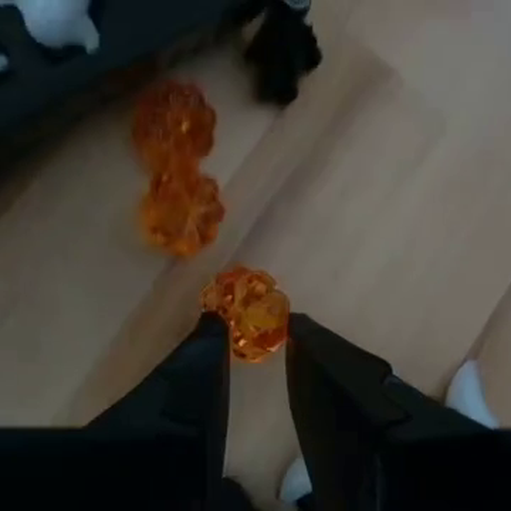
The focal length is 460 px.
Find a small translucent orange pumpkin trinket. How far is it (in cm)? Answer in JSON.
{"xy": [242, 295], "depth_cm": 10.9}
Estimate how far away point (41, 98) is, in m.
0.110
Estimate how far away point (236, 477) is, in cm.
12.9
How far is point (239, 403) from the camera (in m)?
0.131
